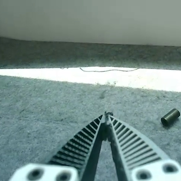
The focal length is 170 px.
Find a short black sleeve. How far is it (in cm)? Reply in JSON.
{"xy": [170, 117], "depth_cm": 30.6}
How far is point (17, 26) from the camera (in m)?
0.528
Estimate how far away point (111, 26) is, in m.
0.491
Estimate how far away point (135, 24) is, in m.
0.480
